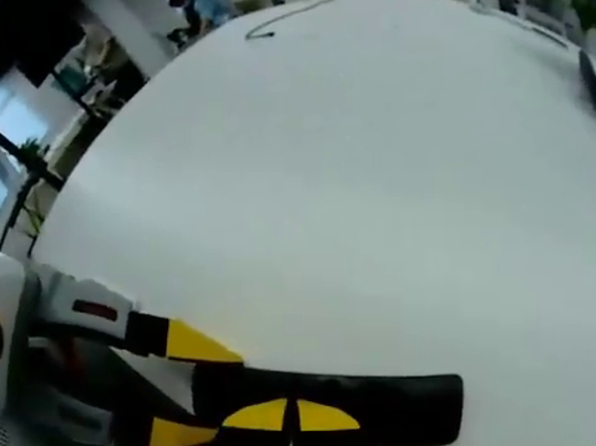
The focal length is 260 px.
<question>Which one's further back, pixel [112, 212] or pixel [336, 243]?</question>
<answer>Pixel [112, 212].</answer>
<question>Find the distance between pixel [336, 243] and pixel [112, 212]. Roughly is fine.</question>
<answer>297 millimeters.</answer>
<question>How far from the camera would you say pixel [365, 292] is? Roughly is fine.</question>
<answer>141 millimeters.</answer>
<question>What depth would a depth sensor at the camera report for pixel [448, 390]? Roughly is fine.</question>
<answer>88 millimeters.</answer>
